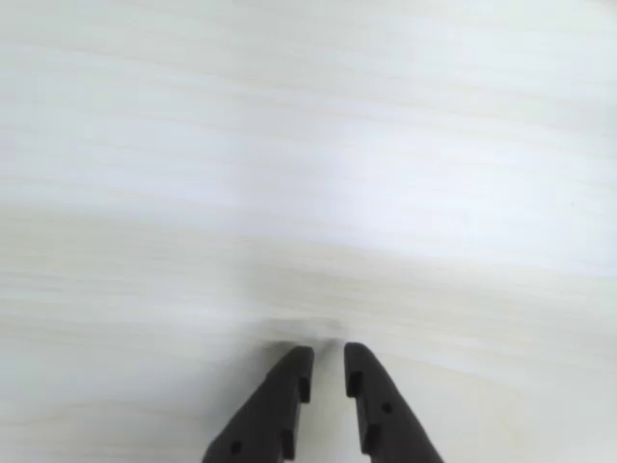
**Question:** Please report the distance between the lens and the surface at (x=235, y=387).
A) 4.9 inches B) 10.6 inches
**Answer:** A

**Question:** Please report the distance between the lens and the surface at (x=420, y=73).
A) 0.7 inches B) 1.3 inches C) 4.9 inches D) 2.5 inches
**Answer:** C

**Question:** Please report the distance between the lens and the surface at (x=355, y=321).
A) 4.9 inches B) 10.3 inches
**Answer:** A

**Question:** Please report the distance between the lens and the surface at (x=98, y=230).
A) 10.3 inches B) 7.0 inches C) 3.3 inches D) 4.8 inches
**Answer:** D

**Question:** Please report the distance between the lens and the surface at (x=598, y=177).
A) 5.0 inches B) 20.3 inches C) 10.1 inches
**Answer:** A

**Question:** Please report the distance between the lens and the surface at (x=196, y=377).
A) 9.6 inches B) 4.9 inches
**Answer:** B

